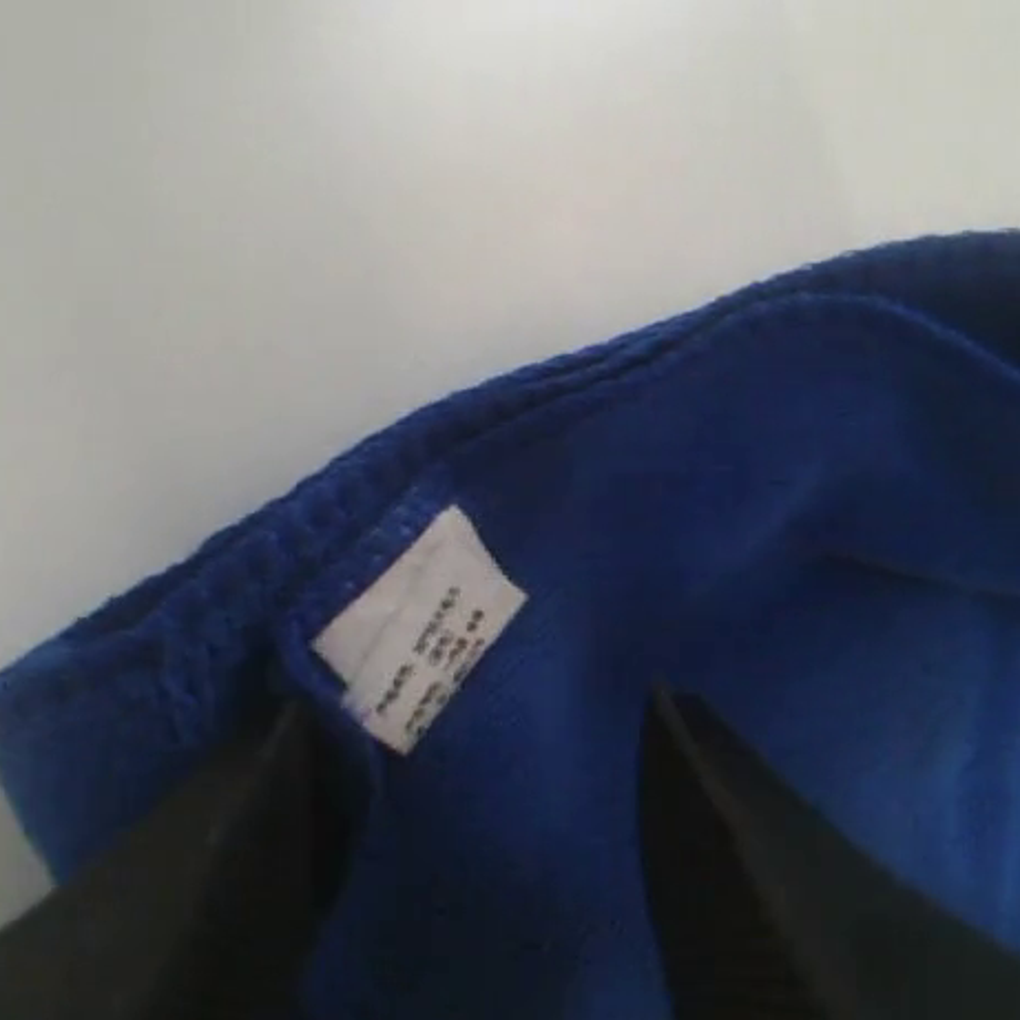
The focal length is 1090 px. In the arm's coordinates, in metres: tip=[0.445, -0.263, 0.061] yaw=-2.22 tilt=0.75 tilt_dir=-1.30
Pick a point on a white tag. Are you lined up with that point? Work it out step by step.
White tag: at (421, 629)
Where the gripper would land if lowered vertically: (414, 767)
Offset right in the picture ≈ -0.003 m
Offset up in the picture ≈ 0.017 m
Picture right, in the arm's axes = (cos(yaw), sin(yaw)) = (cos(-2.22), sin(-2.22)) = (-0.605, -0.797)
Picture up, in the arm's axes = (-sin(yaw), cos(yaw)) = (0.797, -0.605)
Move = offset right · picture right + offset up · picture up = -0.003 · (-0.605, -0.797) + 0.017 · (0.797, -0.605) = (0.015, -0.008) m
Goal = tip + move = (0.445, -0.263) + (0.015, -0.008) = (0.460, -0.271) m
Length of the move = √(0.015² + (-0.008)²) = 0.017 m
Lined up (within 0.02 m)? 0.017 < 0.02, so yes
